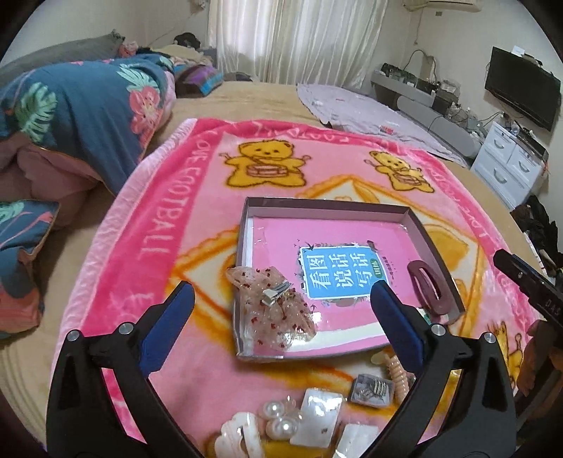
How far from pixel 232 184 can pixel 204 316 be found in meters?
0.255

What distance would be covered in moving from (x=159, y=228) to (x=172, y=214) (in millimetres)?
36

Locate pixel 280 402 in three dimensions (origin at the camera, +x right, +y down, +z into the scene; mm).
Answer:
(0, 158, 145)

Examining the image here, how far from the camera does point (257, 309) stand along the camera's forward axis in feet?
0.613

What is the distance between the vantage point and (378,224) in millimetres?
365

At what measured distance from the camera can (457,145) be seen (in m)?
1.258

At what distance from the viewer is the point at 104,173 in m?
0.277

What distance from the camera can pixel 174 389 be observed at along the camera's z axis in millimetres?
153

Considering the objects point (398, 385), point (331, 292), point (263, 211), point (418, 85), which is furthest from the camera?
point (418, 85)

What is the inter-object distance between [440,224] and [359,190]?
0.208 meters

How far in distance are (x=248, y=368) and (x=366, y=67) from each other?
3.119 meters

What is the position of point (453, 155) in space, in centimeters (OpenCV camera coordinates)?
(85.6, -34.3, 78.0)

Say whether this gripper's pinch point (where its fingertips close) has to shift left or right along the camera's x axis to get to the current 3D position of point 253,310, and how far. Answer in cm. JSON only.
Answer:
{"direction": "left", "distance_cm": 2.5}

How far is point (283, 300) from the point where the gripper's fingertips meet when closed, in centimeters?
7.5

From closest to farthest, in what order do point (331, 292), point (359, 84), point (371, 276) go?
point (331, 292), point (371, 276), point (359, 84)

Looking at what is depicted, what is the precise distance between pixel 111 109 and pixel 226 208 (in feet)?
0.946

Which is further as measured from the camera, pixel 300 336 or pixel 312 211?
pixel 312 211

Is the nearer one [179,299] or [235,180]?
[179,299]

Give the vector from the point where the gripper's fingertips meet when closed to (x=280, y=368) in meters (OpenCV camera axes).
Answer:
(0.000, 0.114, 0.058)

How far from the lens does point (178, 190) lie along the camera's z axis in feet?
1.214

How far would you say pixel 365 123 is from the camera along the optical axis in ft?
2.521

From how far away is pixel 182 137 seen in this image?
48.6cm

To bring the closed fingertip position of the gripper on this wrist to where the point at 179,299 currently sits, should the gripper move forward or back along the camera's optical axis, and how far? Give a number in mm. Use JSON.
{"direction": "back", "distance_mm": 39}

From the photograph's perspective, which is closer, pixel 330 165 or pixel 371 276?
pixel 371 276

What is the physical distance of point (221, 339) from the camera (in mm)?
207

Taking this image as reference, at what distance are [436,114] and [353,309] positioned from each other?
6.913ft

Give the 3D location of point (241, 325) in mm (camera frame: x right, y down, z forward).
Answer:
(-38, 97, 190)
